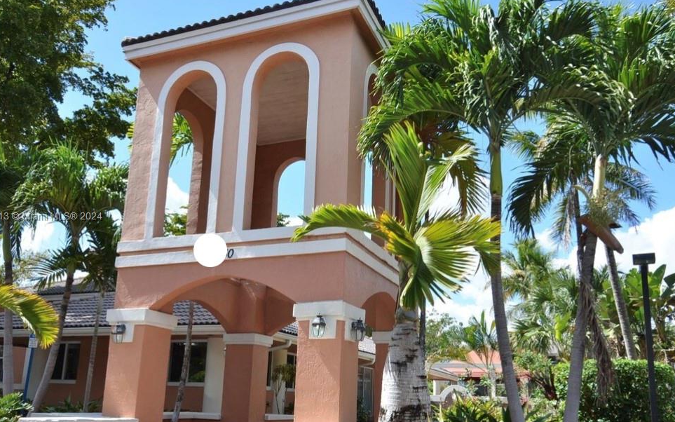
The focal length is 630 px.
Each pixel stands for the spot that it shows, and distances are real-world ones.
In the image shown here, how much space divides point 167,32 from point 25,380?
11557 millimetres

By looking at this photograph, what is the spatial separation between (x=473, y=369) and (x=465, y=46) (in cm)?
4114

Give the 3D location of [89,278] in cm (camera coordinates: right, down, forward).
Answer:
(-559, 152, 1402)

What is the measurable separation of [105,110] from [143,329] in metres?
16.3

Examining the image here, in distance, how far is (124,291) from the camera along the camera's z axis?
11492mm

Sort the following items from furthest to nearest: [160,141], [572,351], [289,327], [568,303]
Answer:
[568,303]
[289,327]
[160,141]
[572,351]

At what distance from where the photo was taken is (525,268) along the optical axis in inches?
1327

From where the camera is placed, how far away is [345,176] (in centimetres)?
1044

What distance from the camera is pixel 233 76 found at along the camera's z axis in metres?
11.9

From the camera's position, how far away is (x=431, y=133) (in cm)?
1198

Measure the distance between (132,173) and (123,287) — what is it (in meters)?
2.28

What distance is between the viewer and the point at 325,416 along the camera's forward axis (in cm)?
926

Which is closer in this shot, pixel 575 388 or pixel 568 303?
pixel 575 388

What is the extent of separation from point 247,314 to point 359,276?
4.30 metres

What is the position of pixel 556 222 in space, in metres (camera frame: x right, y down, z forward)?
(5.68, 0.30, 16.37)

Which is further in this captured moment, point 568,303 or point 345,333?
point 568,303

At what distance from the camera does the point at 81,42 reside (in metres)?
23.1

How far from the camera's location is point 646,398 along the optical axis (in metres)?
12.9

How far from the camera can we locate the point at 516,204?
39.1 ft

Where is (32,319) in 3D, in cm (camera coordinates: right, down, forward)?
(-477, 169, 972)

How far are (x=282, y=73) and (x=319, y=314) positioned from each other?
5526 millimetres

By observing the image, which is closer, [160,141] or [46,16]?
[160,141]

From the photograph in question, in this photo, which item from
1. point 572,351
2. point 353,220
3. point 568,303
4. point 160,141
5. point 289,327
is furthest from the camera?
point 568,303
